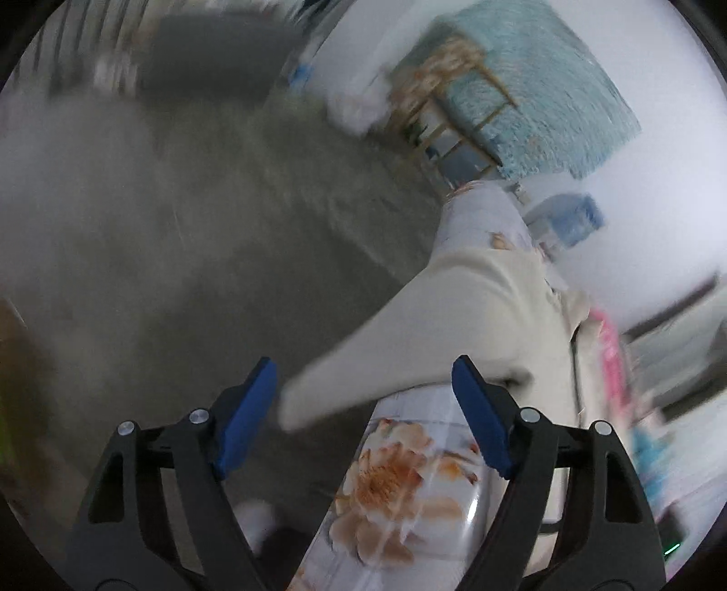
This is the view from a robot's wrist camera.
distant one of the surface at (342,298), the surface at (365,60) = the surface at (365,60)
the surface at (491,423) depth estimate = 7.8 cm
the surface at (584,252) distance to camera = 156.0 cm
